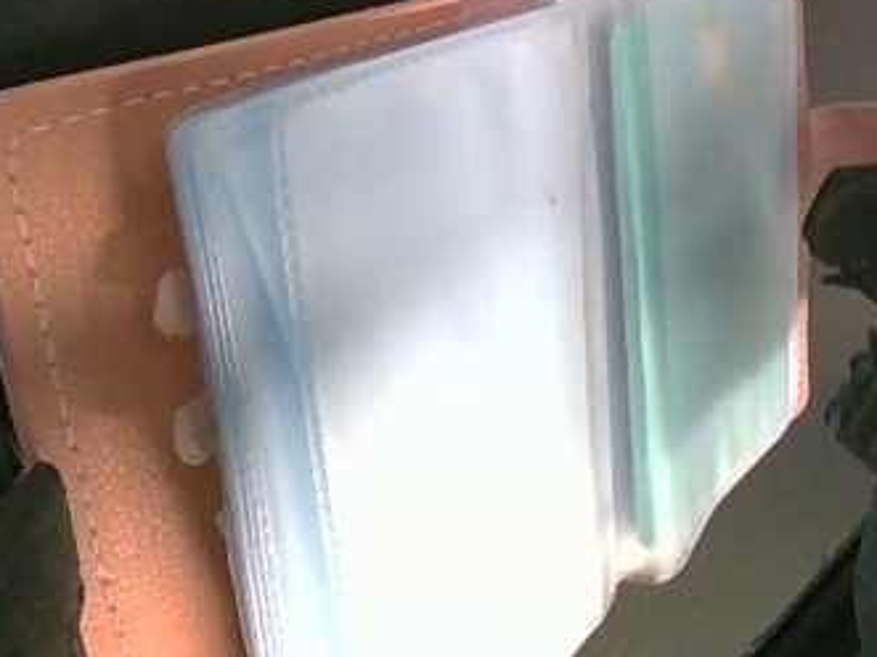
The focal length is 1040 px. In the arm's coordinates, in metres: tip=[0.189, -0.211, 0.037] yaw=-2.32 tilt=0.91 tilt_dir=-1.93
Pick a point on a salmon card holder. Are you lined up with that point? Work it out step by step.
Salmon card holder: pixel (454, 258)
Going straight down, the gripper lands at: (319, 477)
Error right in the picture ≈ 0.021 m
Error up in the picture ≈ 0.020 m
Picture right, in the arm's axes = (cos(yaw), sin(yaw)) = (cos(-2.32), sin(-2.32)) = (-0.681, -0.732)
Picture up, in the arm's axes = (-sin(yaw), cos(yaw)) = (0.732, -0.681)
Move = error right × picture right + error up × picture up = 0.021 × (-0.681, -0.732) + 0.020 × (0.732, -0.681) = (0.000, -0.029) m
Target = tip + move = (0.189, -0.211) + (0.000, -0.029) = (0.189, -0.240) m
Distance to move = √(0.000² + (-0.029)²) = 0.029 m
Lined up (within 0.02 m)? 0.029 ≥ 0.02, so no
